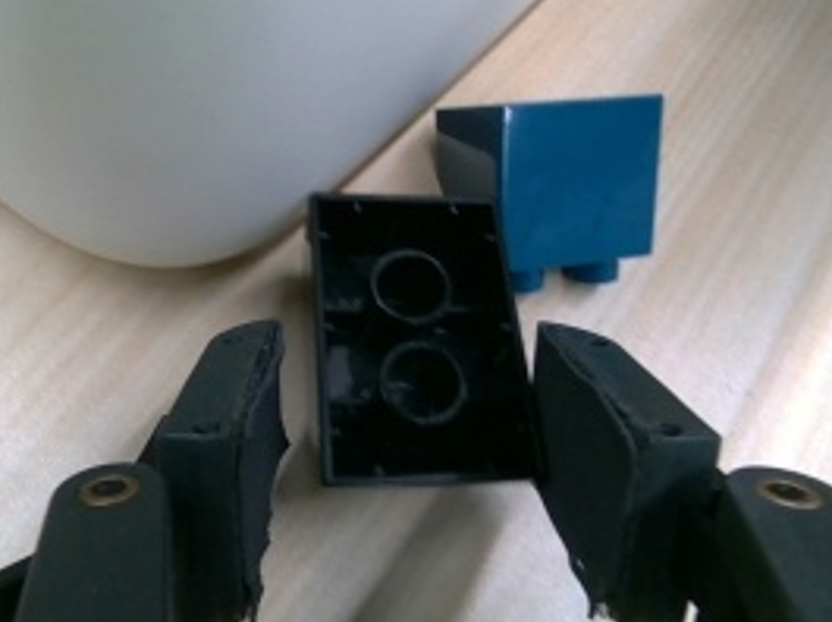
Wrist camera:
the small black plastic building brick at x=428, y=422 distance from viewpoint (meters)	0.085
the small black plastic building brick at x=428, y=422 width (real) (meters)	0.026
